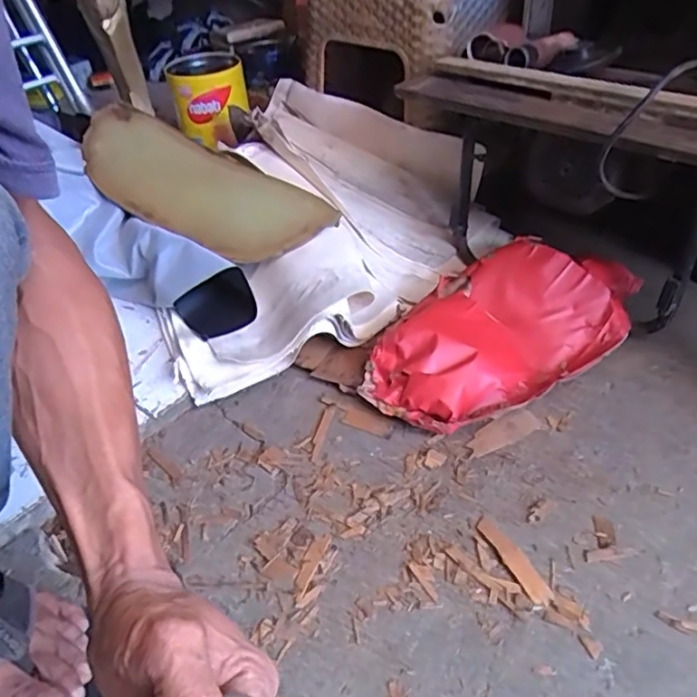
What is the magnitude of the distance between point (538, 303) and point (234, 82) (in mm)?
700

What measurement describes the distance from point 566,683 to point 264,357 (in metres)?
0.413

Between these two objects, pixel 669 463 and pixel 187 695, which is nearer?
pixel 187 695

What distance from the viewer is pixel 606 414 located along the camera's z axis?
0.622 m

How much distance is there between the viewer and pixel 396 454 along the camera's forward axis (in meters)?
0.596

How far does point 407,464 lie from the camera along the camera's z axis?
586mm

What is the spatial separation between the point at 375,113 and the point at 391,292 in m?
0.335

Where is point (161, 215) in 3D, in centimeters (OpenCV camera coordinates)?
(-24.4, -17.3, 76.4)

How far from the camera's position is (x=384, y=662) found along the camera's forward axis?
1.458ft

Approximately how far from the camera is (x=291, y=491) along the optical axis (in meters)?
0.567

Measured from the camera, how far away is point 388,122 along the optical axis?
913mm

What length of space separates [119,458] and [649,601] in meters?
0.419

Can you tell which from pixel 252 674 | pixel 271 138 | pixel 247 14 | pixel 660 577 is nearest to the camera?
pixel 252 674

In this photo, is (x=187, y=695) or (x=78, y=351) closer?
(x=187, y=695)

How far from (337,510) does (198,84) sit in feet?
2.661

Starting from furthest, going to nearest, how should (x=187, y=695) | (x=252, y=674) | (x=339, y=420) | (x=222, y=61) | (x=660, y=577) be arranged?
(x=222, y=61)
(x=339, y=420)
(x=660, y=577)
(x=252, y=674)
(x=187, y=695)

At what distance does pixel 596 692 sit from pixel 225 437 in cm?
40.4

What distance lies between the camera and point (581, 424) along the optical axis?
2.007ft

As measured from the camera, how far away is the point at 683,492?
1.774 ft

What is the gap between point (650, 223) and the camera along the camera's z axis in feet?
2.284

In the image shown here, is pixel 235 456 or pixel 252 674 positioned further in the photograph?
pixel 235 456

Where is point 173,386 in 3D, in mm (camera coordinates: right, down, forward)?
(-200, 44, 666)

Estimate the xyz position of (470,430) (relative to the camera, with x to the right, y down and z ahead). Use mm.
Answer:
(127, 85, 609)
